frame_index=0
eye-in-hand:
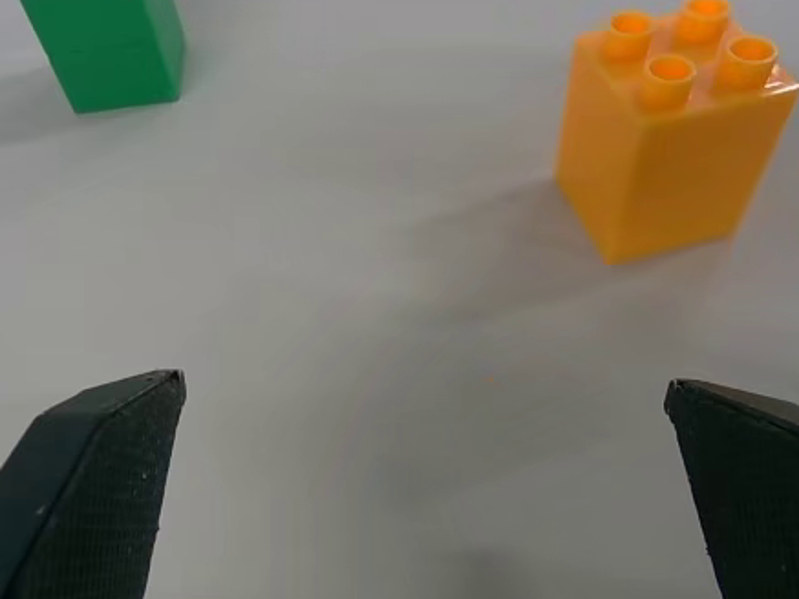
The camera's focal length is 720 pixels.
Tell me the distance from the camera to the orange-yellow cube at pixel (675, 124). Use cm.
14.2 cm
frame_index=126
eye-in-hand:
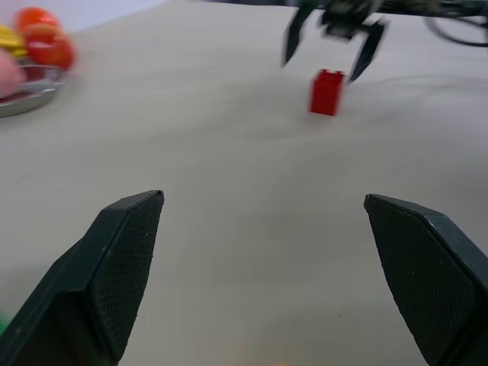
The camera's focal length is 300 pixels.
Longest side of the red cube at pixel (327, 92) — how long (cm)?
4.8 cm
